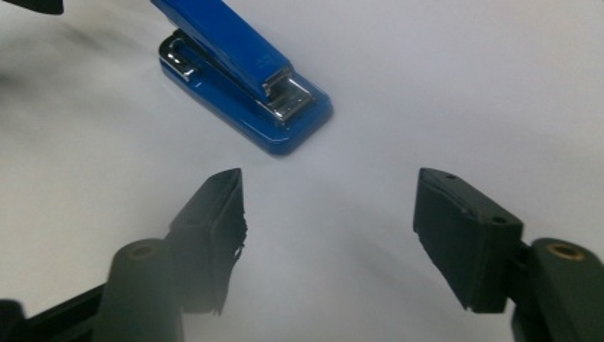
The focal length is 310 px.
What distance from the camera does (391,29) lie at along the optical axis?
22.0 centimetres

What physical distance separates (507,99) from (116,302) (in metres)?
0.205

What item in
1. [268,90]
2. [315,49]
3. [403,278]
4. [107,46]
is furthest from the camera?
[107,46]

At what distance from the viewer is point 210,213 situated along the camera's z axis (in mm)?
74

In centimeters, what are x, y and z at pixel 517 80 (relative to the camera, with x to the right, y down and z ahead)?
(12.8, -5.4, 18.2)

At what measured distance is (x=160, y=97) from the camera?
212mm

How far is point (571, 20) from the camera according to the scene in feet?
0.662

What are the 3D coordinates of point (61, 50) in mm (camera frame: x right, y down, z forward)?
(-200, -100, 257)

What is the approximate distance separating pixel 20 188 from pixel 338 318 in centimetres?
20.0

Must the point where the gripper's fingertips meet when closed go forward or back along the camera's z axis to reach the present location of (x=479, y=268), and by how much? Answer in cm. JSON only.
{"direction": "back", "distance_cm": 4.4}

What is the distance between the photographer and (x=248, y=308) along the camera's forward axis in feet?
0.448

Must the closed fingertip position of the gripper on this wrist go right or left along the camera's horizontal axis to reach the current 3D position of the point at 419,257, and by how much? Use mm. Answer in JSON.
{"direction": "right", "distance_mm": 44}

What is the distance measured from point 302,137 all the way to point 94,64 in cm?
18.7

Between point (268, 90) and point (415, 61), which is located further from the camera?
point (415, 61)

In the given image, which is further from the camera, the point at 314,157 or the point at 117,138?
the point at 117,138

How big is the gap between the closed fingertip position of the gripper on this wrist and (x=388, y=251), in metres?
0.052

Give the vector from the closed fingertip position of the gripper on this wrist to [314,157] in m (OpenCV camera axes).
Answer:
(-0.002, -0.014, 0.060)

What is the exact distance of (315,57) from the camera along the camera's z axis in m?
0.215

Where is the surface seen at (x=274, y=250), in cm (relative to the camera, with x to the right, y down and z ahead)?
(-1.3, 3.8, 14.8)

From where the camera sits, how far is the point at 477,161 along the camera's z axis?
6.28 inches

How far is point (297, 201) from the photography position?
0.525 feet

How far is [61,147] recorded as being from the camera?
199mm

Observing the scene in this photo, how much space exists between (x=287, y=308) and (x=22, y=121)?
22.8cm

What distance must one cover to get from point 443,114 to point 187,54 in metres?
0.165

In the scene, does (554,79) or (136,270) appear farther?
(554,79)

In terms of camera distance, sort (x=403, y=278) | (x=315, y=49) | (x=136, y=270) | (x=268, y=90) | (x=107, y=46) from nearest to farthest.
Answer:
(x=136, y=270), (x=403, y=278), (x=268, y=90), (x=315, y=49), (x=107, y=46)

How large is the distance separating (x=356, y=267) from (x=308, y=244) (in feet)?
0.081
